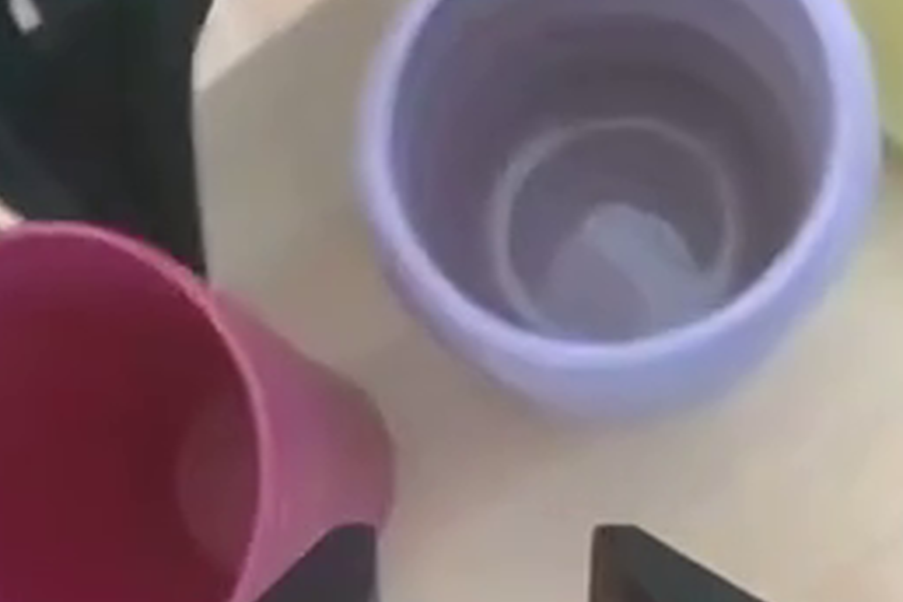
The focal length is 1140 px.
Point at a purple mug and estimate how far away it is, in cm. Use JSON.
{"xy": [617, 124], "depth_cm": 28.5}
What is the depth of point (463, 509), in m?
0.297
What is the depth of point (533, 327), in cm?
29.3
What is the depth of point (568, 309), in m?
0.293
